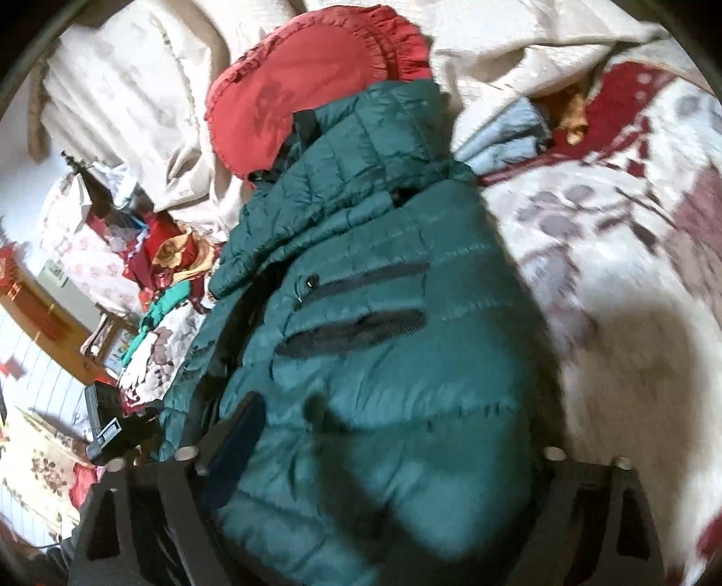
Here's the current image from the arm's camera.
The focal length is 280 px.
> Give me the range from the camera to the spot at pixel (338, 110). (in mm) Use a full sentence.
The spot at pixel (338, 110) lies at roughly 303 mm from the camera.
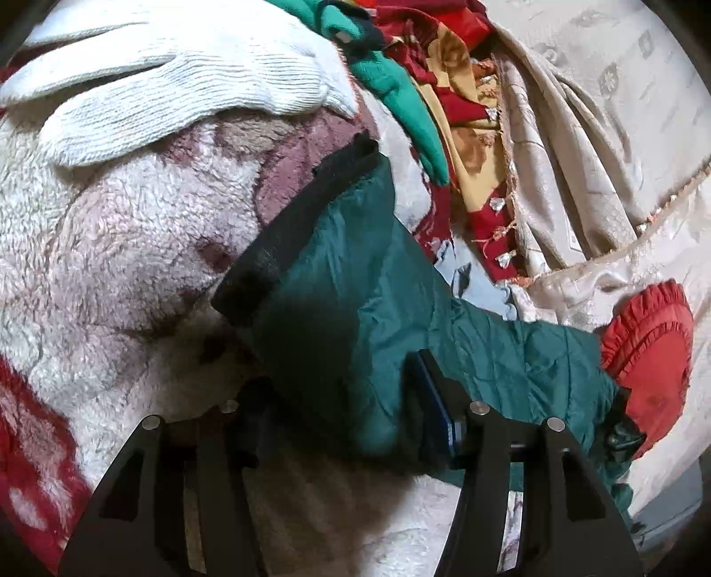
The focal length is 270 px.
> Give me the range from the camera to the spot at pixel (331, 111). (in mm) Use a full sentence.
The spot at pixel (331, 111) lies at roughly 122 mm from the camera.
